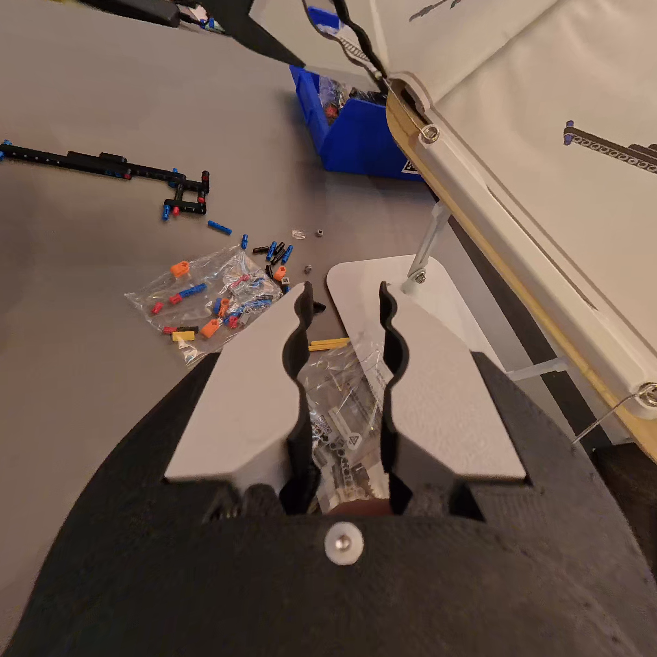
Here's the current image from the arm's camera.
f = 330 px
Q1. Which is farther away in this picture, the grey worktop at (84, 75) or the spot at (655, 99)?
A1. the grey worktop at (84, 75)

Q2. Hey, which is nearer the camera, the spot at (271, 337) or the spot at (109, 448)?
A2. the spot at (271, 337)

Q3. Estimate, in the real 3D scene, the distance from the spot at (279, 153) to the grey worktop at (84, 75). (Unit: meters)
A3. 0.234m

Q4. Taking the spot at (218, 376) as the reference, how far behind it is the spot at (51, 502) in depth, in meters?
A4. 0.128m

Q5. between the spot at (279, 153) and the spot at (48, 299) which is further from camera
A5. the spot at (279, 153)

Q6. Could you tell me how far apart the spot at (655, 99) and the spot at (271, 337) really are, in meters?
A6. 0.247m

